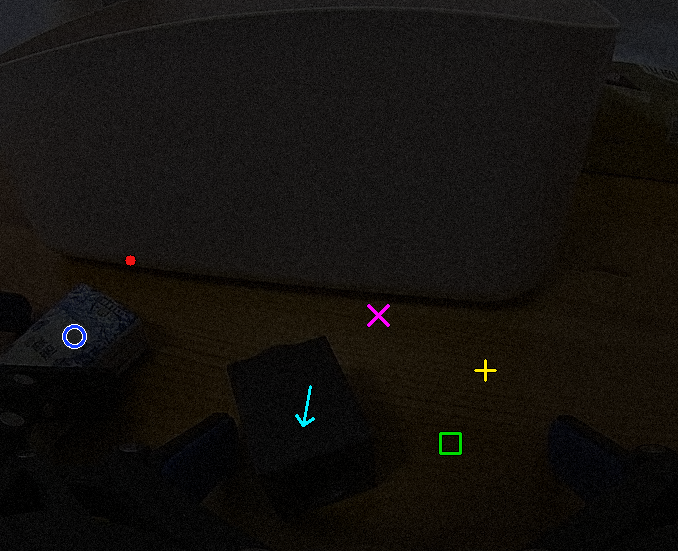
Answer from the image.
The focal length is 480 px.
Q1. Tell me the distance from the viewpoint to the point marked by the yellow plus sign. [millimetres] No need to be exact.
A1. 172mm

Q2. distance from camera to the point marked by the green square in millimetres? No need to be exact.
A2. 149mm

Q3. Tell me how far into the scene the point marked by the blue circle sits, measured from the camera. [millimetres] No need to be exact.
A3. 169mm

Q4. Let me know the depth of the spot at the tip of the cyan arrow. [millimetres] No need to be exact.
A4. 124mm

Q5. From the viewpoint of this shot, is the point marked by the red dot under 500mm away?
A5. yep

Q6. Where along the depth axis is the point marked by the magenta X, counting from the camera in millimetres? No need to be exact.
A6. 198mm

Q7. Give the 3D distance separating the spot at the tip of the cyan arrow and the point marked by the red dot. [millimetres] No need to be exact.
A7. 142mm

